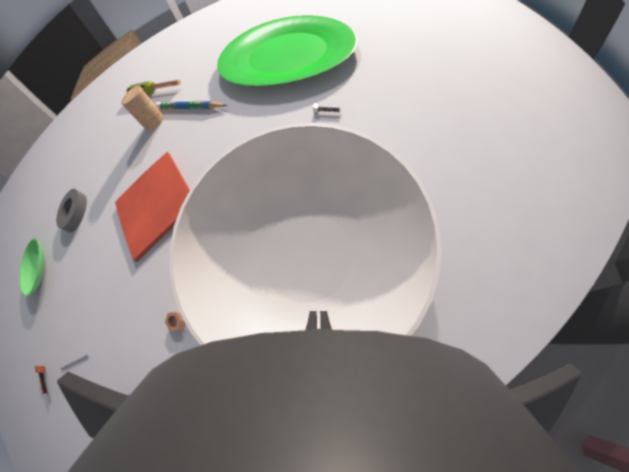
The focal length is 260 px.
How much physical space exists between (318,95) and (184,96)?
7.62 inches

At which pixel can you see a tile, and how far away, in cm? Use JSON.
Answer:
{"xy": [151, 206], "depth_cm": 23.4}

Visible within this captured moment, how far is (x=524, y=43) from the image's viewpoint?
276mm

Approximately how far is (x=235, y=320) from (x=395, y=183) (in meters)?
0.151

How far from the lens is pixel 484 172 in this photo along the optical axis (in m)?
0.208

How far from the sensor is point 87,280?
8.92 inches

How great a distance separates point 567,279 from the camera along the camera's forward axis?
16.4 centimetres

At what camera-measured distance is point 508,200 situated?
197 mm

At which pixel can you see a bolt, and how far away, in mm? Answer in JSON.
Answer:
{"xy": [324, 109], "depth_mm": 243}

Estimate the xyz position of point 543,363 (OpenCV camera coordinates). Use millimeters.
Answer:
(1005, 560, 732)

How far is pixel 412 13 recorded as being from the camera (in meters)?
0.314

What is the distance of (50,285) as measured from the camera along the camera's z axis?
23.5 cm

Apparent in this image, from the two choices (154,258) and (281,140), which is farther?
(154,258)

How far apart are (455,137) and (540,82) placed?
24.7 centimetres

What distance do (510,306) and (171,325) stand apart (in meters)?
0.290

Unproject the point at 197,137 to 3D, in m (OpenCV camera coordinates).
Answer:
(-0.135, -0.113, 0.263)

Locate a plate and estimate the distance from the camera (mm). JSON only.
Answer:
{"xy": [286, 50], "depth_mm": 292}

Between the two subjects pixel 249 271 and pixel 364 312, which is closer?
pixel 364 312

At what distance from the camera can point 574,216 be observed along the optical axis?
0.591 feet

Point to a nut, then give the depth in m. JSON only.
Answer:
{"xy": [171, 322], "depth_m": 0.197}

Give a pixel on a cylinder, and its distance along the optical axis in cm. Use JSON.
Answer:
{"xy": [142, 108], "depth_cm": 24.6}

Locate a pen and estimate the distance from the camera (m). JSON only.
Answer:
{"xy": [189, 105], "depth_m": 0.273}
